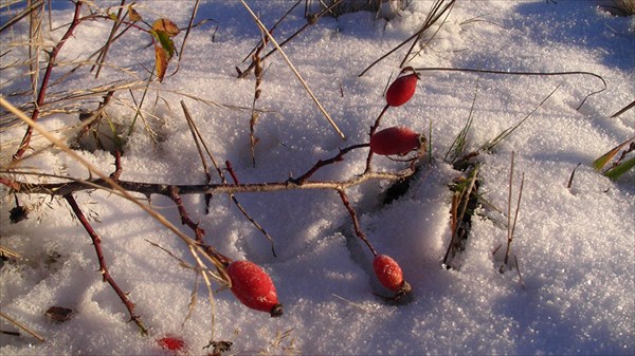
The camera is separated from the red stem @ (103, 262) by 23 centimetres.
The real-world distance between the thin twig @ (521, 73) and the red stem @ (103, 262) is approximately 16 centimetres.
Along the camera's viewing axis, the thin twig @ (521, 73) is 29 centimetres out.
